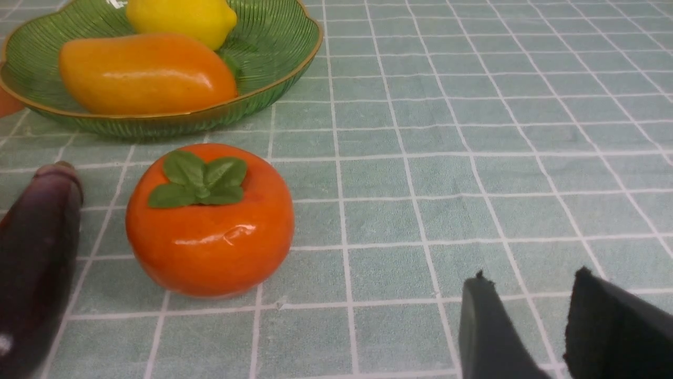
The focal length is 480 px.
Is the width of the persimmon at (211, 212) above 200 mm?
No
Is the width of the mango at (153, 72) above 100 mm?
No
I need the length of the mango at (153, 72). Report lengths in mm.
112 mm
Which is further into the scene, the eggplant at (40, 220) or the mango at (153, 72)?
The mango
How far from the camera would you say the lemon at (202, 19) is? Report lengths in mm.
412 mm
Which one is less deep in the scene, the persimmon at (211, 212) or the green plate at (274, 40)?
The persimmon
